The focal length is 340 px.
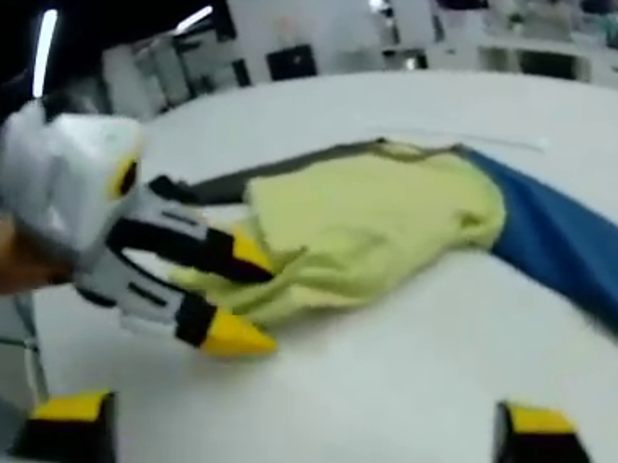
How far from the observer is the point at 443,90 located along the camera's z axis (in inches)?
29.24

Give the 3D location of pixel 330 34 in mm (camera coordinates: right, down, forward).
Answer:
(205, -1744, 2664)

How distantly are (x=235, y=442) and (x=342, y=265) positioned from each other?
133 mm

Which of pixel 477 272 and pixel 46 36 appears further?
pixel 46 36

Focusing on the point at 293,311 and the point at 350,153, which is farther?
the point at 350,153

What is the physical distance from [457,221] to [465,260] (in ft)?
0.104

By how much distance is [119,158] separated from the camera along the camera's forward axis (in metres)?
0.148

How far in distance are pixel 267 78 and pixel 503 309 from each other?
3349 millimetres

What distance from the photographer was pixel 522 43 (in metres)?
1.805

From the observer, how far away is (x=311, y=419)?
0.167m

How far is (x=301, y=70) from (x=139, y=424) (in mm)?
2895

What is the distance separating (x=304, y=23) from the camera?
253.9 centimetres

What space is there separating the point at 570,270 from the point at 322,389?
0.193 m

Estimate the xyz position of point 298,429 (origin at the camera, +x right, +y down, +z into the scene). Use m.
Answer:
(-0.005, 0.108, 0.164)

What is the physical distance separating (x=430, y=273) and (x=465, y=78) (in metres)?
0.826

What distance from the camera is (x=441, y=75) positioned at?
3.037ft

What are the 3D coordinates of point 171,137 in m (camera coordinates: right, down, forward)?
(-0.443, -0.310, 1.017)

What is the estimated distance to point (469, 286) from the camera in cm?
22.2

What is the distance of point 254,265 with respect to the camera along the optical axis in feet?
0.804

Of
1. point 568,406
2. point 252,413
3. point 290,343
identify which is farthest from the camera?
point 290,343

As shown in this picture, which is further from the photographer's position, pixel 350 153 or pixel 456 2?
pixel 456 2

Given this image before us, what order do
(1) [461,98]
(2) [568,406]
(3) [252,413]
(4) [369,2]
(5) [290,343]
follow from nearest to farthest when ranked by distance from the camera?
1. (2) [568,406]
2. (3) [252,413]
3. (5) [290,343]
4. (1) [461,98]
5. (4) [369,2]

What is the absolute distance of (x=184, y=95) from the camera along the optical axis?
17.150 ft
